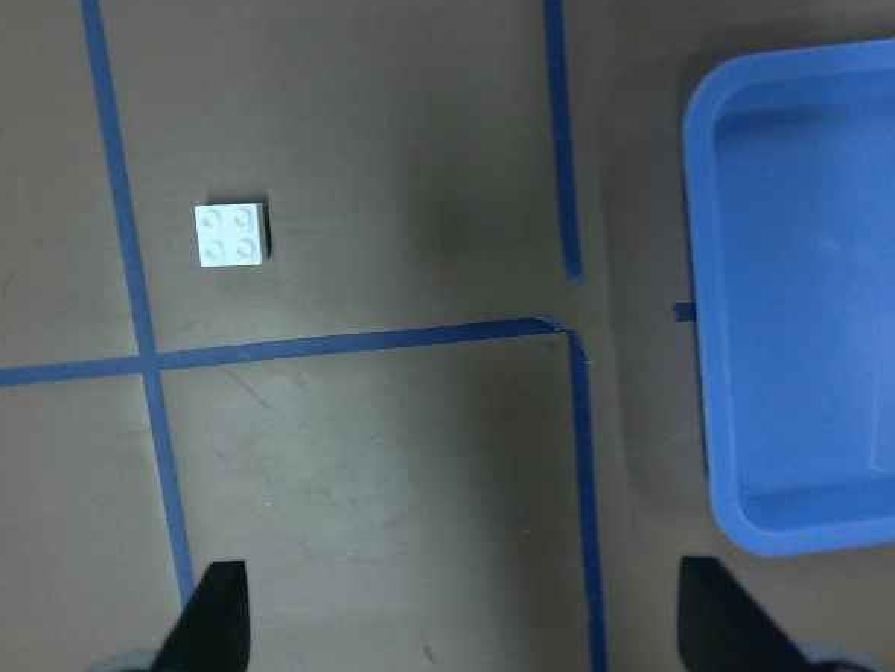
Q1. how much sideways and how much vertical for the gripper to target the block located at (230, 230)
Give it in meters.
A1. 0.106 to the left, then 0.078 up

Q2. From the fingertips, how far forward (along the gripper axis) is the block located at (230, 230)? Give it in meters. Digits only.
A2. 0.210

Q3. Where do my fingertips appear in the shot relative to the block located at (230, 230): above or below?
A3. below

